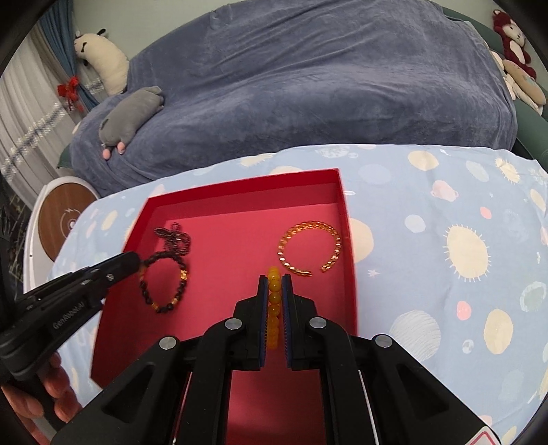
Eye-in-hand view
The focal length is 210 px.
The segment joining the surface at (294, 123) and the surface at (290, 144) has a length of 7.9 centimetres.
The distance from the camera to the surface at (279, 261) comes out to 20.2 centimetres.
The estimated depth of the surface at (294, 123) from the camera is 62.4 centimetres.
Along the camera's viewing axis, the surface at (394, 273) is 16.7 centimetres out.
